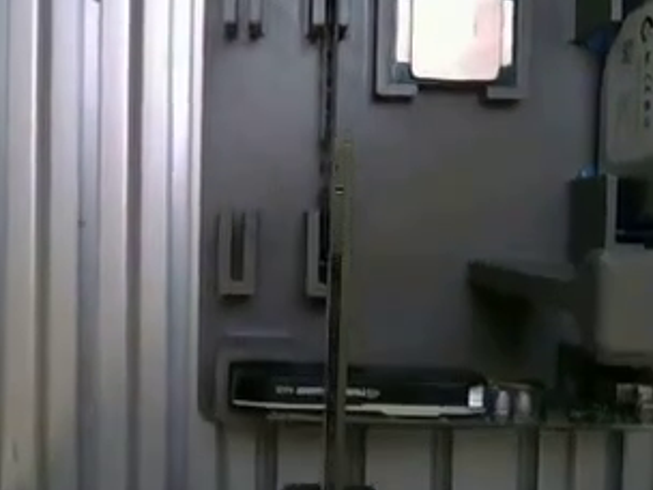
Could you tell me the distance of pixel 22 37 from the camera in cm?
36.1

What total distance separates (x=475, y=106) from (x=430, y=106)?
0.020 metres

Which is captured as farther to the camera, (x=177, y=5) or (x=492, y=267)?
(x=177, y=5)

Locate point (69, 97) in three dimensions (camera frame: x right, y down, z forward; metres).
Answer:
(-0.113, -0.065, 0.364)

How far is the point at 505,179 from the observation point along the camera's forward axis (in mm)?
375

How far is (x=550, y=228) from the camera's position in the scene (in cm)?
37.7

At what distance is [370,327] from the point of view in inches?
14.53

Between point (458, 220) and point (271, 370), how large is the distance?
11.7cm

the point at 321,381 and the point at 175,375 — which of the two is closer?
the point at 321,381

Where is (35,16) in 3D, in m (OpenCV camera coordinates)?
(-0.127, -0.100, 0.362)

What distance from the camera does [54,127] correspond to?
36.3 centimetres

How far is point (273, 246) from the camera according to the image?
1.193 feet

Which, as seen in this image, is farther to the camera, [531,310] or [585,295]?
[531,310]

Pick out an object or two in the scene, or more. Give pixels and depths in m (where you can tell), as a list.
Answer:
- ram (342,284)
- grey holder (439,218): 0.372 m

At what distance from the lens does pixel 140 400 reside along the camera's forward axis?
1.213 feet

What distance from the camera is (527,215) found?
37.6 cm

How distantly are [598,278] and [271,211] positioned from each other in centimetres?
16.0

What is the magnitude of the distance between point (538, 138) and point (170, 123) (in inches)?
6.32
